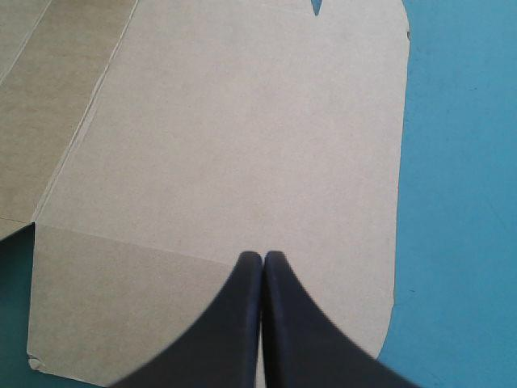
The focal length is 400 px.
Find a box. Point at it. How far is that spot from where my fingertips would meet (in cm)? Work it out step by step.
Where the fingertips would meet: pixel (261, 280), depth: about 12.2 cm
Box: pixel (243, 121), depth: about 36.8 cm
Ahead = object depth - fingertip depth = 36.8 - 12.2 = 24.6 cm
Right of the fingertips: about -1.4 cm
Down from the fingertips: about -8.1 cm
Total distance = sqrt(ahead^2 + right^2 + down^2) = sqrt(24.6^2 + (-1.4)^2 + (-8.1)^2) = 25.9 cm
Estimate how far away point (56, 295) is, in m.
0.293
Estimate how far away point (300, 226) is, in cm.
32.5
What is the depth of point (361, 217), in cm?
33.1
